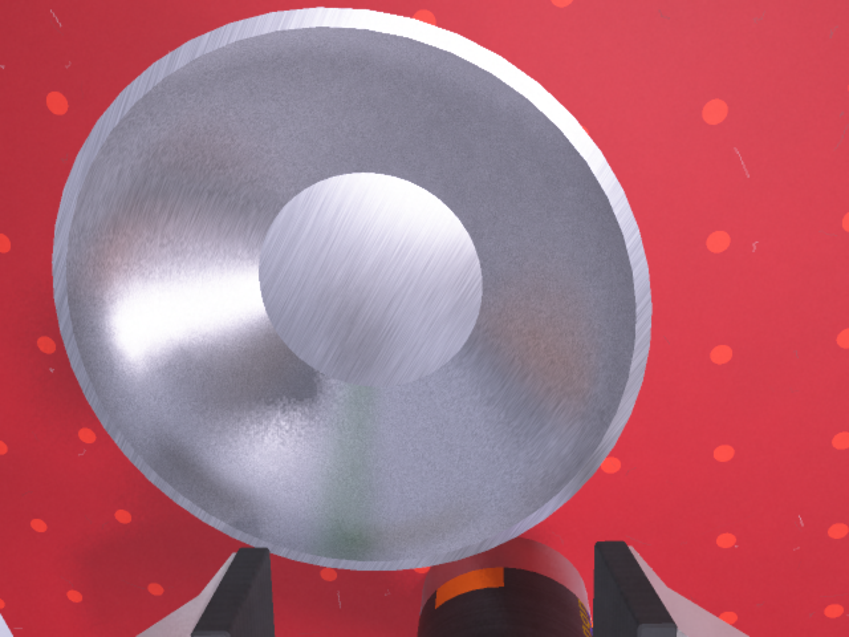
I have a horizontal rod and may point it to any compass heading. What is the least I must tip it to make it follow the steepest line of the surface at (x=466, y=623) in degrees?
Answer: 90
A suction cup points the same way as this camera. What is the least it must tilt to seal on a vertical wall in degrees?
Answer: 67
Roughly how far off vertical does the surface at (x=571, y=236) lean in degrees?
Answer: 42
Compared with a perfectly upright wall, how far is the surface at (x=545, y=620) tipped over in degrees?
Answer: 0
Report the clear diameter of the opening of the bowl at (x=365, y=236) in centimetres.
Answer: 13.4
